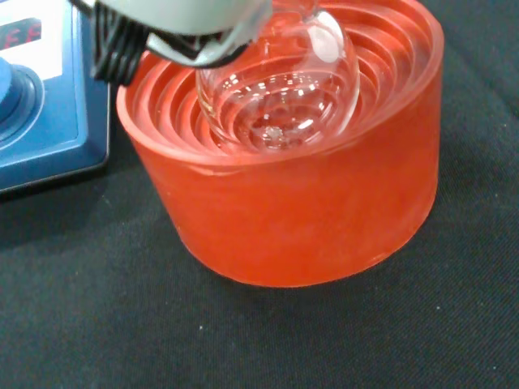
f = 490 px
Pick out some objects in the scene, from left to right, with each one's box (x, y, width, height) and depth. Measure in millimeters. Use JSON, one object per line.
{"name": "blue hotplate stirrer", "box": [0, 0, 109, 192], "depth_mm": 189}
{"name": "orange flask stand", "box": [117, 0, 327, 287], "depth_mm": 124}
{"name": "clear glass flask", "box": [197, 0, 162, 152], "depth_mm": 143}

